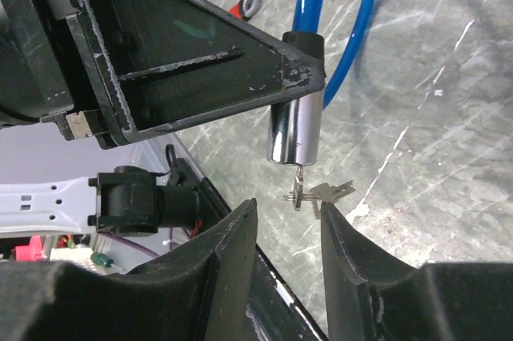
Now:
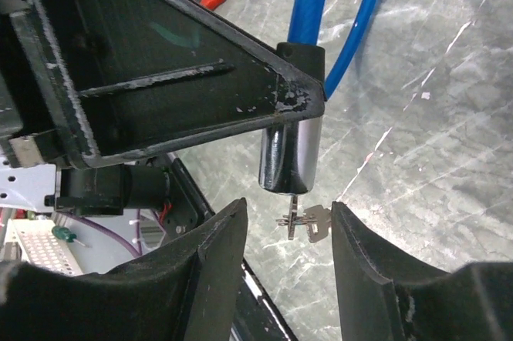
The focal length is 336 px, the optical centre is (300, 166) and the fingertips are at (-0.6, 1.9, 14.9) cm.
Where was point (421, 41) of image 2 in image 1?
[429, 42]
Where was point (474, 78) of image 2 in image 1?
[484, 71]
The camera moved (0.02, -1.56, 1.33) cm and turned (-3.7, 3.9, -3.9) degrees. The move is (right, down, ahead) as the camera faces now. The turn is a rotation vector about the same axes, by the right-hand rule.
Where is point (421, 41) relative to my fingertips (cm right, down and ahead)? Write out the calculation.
Match in image 1: (429, 42)
Lens distortion: small
With the camera's turn undone = (429, 42) rotated by (3.7, -3.9, 3.9) degrees = (415, 29)
Shift in y = 29 - 41 = -12 px
Pixels from centre = 29 - 166 = -137 px
Depth = (focal length * move down - pixels from centre * move ahead) / shift = (336 * (-1.56) - (-137) * 1.33) / (-12) = (-524.16 - (-182.21)) / (-12) = -341.95 / (-12) = 28.5 cm
Right of the camera = (x - centre x) * depth / focal length = (421 - 300) * 28.5 / 336 = 10.3 cm
Down from the camera = (y - centre y) * depth / focal length = (41 - 166) * 28.5 / 336 = -10.6 cm
Offset = (right, down, depth) - fingertips = (10.3, -10.6, 28.5) - (-0.6, 1.9, 14.9) = (10.9, -12.5, 13.6) cm
Would the fingertips close on that exact spot? no
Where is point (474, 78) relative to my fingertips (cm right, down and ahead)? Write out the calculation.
Match in image 1: (484, 71)
Lens distortion: small
With the camera's turn undone = (484, 71) rotated by (3.7, -3.9, 3.9) degrees = (465, 63)
Shift in y = 63 - 78 = -15 px
Pixels from centre = 63 - 166 = -103 px
Depth = (focal length * move down - pixels from centre * move ahead) / shift = (336 * (-1.56) - (-103) * 1.33) / (-15) = (-524.16 - (-136.99)) / (-15) = -387.17 / (-15) = 25.8 cm
Right of the camera = (x - centre x) * depth / focal length = (474 - 300) * 25.8 / 336 = 13.4 cm
Down from the camera = (y - centre y) * depth / focal length = (78 - 166) * 25.8 / 336 = -6.8 cm
Offset = (right, down, depth) - fingertips = (13.4, -6.8, 25.8) - (-0.6, 1.9, 14.9) = (14.0, -8.7, 10.9) cm
Would the fingertips close on that exact spot? no
